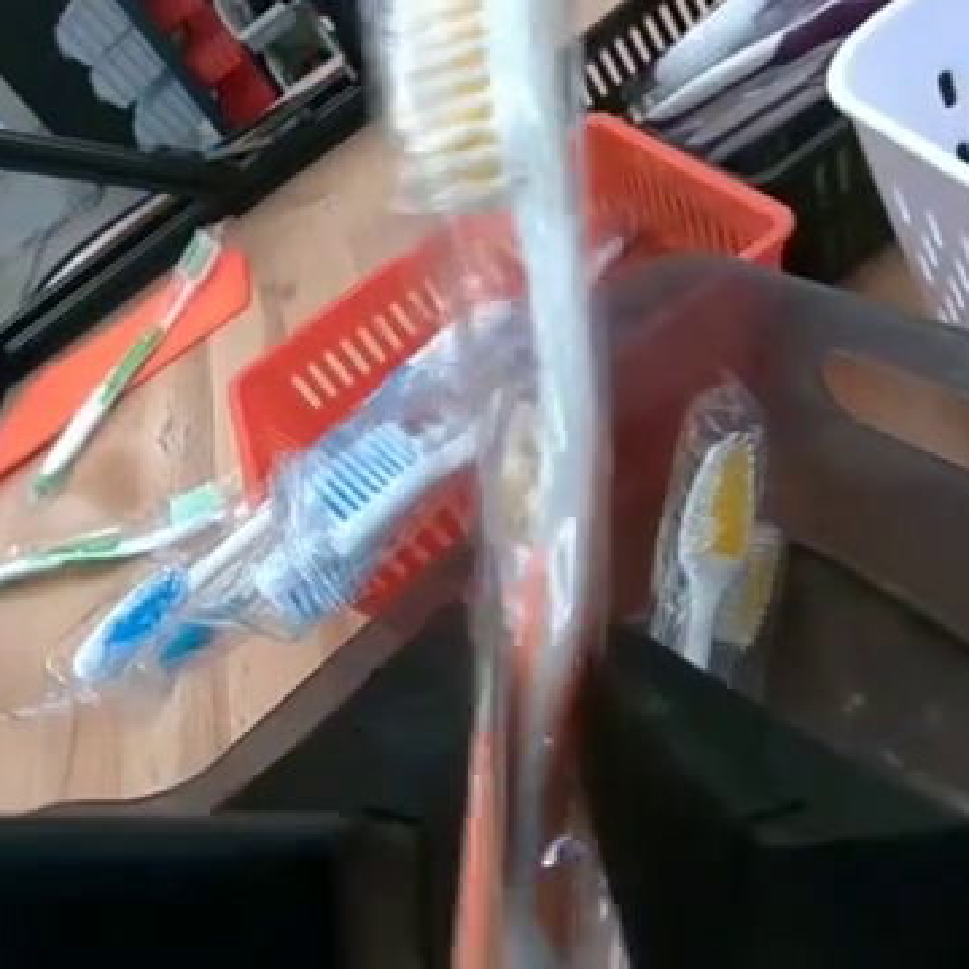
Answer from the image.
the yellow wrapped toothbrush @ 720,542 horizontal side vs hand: right
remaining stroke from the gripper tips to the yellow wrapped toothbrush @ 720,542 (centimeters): 5.8
